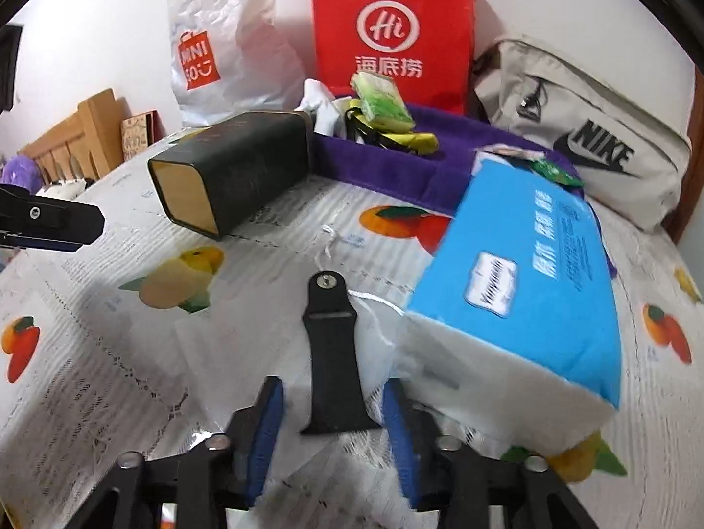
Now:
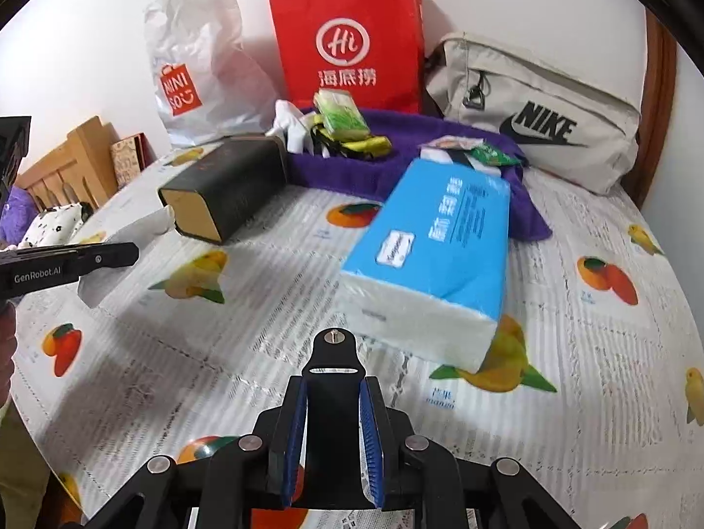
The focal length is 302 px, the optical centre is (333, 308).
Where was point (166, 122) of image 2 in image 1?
[179, 96]
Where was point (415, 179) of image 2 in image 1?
[491, 184]
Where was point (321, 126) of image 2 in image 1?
[358, 111]
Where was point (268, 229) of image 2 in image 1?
[282, 225]
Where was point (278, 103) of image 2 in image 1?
[309, 81]
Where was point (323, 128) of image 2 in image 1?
[361, 113]
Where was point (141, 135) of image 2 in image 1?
[154, 112]
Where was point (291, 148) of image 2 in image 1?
[319, 130]
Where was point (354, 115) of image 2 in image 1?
[397, 104]
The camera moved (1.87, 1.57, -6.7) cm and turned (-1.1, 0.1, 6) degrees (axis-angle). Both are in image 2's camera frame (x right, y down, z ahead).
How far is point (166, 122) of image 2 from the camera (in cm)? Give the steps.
Match in image 1: (179, 96)
Lens distortion: too large to triangulate
Estimated depth ≈ 44.8 cm
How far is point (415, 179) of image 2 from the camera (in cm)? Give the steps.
Match in image 1: (491, 184)
Lens distortion: too large to triangulate
Estimated depth ≈ 20.7 cm
